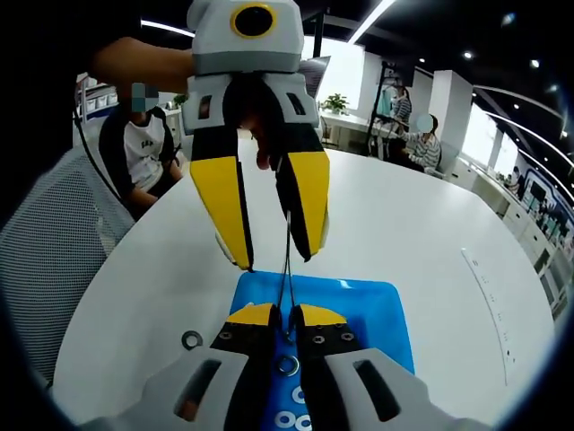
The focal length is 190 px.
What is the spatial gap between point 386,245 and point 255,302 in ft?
0.677

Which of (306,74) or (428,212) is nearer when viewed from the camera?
(428,212)

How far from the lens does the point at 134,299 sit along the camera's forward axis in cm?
13.5

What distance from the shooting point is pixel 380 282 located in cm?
13.3

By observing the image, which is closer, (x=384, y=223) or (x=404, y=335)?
(x=404, y=335)

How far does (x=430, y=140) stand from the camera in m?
1.449

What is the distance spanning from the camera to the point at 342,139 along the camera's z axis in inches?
102.17

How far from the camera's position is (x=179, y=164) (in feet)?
3.011

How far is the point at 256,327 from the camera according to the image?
77 mm

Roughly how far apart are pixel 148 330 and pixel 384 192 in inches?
18.55

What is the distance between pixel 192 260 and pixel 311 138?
7.11 inches

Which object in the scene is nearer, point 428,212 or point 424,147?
point 428,212

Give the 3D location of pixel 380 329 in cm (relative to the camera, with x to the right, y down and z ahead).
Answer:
(7.5, 8.9, 12.2)

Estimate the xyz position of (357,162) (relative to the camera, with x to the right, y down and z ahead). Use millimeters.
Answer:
(211, -173, 536)

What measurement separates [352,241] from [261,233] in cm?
12.4

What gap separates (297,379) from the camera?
0.352 ft

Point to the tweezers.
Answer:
(289,241)

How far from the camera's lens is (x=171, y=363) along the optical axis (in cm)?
9.9
